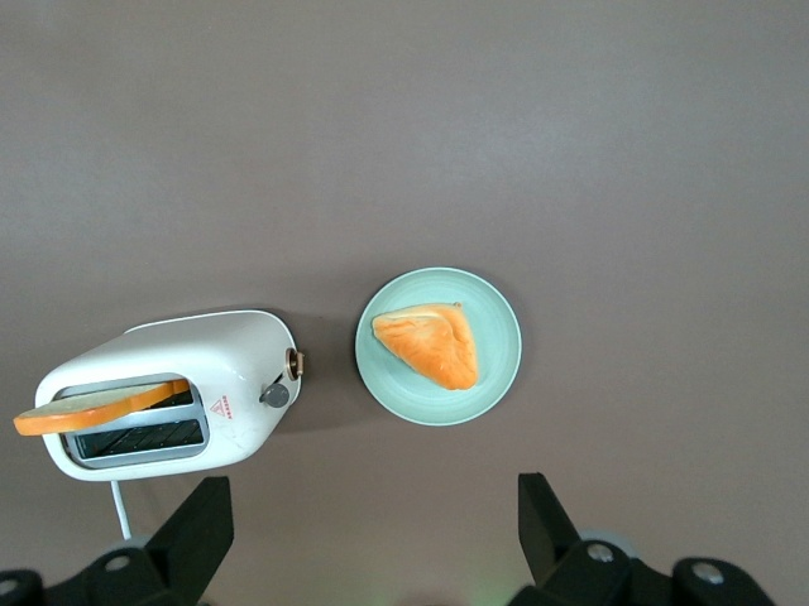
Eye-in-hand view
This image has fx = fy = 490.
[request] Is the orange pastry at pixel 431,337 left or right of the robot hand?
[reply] The orange pastry at pixel 431,337? right.
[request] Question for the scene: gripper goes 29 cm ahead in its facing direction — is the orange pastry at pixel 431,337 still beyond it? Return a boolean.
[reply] true
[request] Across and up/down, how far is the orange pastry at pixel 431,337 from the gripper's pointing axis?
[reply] Shift 3.2 cm to the right and 3.8 cm down.
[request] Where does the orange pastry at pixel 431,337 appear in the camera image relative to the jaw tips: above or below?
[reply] The orange pastry at pixel 431,337 appears above the jaw tips in the camera image.
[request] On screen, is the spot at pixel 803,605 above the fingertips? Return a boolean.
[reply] False.
